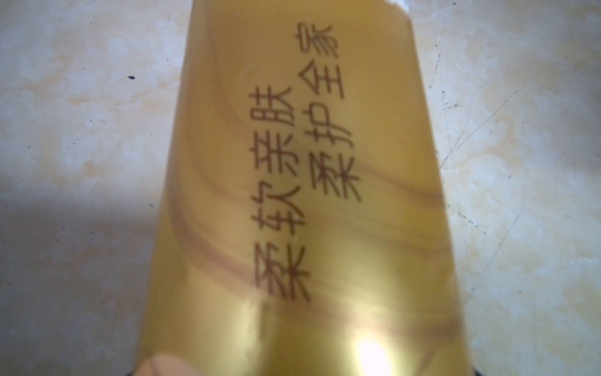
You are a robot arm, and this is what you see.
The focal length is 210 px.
[request] Which of point 474,80 and point 451,183 is the camera farther from?
[reply] point 474,80
[request] Which of point 504,13 and point 78,164 is the camera farther from?
[reply] point 504,13
[request] Which of point 60,96 and point 490,290 is the camera farther from?
[reply] point 60,96
[request] Estimate depth: point 495,184.
[reply] 15.0cm
[request] Q: distance between point 78,164 and point 504,13?
[reply] 37.2cm
[request] If I drew a straight line from point 60,96 to point 495,184, how long would it be?
[reply] 32.5cm
[request] how far is point 451,183 from point 474,80 in real life
[reply] 9.1cm
